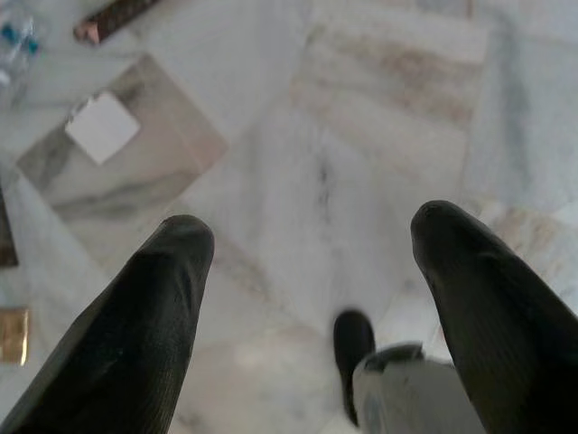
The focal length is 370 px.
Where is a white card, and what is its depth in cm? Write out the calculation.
Location: (103, 127)
Edge pixels: (82, 147), (123, 106)
Apparent span = √((123 − 82)² + (147 − 106)²) = 58 px
Real span ≈ 10.6 cm
Depth = focal length × real span ÷ apparent span = 370 × 10.6 ÷ 58 = 67.6 cm
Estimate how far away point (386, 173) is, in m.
0.659
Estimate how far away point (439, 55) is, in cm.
67.3
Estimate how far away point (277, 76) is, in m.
0.675
